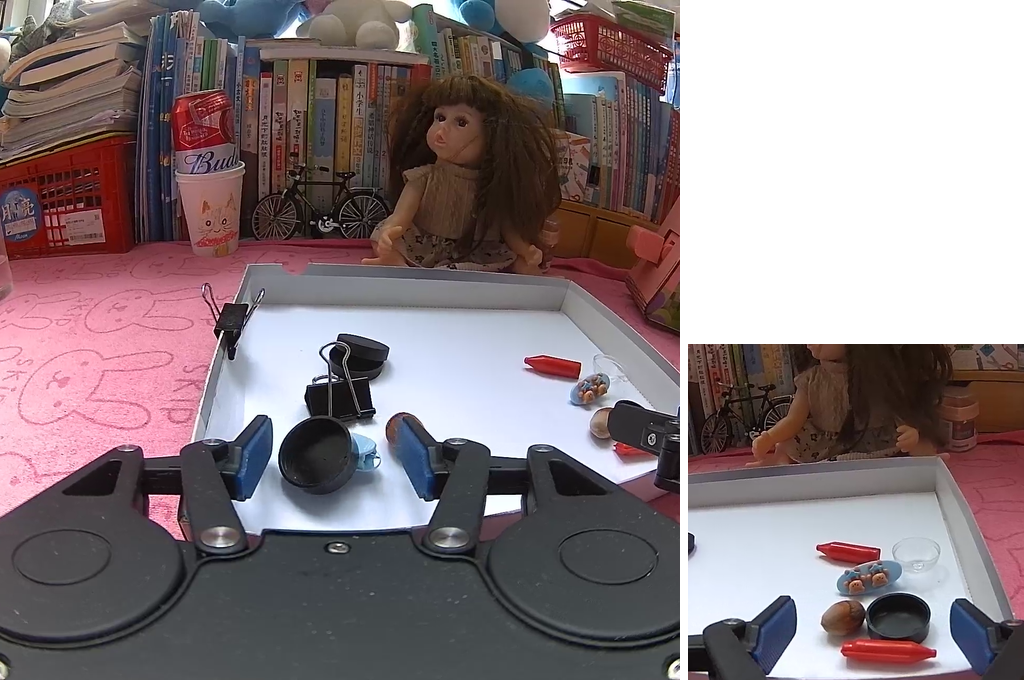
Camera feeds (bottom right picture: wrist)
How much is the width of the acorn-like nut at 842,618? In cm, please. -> Close to 2.2 cm.
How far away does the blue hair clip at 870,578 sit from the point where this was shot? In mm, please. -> I'd say 216 mm.
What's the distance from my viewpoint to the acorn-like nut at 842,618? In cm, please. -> Its depth is about 18.4 cm.
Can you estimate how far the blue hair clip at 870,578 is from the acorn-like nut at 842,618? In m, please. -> Roughly 0.038 m.
